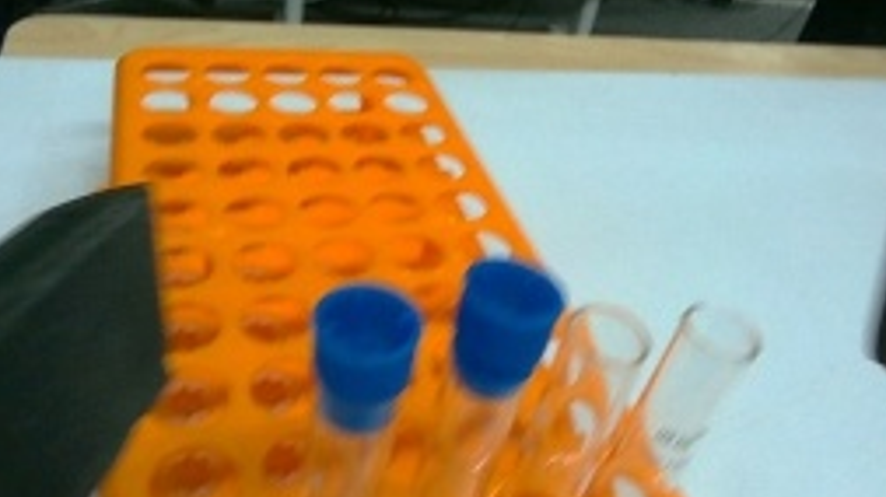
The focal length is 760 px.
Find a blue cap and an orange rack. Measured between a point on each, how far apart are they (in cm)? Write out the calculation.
Blue cap: pixel (513, 302), depth ≈ 12.0 cm
Orange rack: pixel (295, 148), depth ≈ 26.5 cm
Difference in the image plane ≈ 7.1 cm
Depth difference = 26.5 - 12.0 = 14.5 cm
Total distance = √(difference in the image plane² + depth difference²) = √(7.1² + 14.5²) = 16.1 cm
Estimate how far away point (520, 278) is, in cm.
12.3
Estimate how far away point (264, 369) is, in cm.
18.5
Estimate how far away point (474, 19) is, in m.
2.134
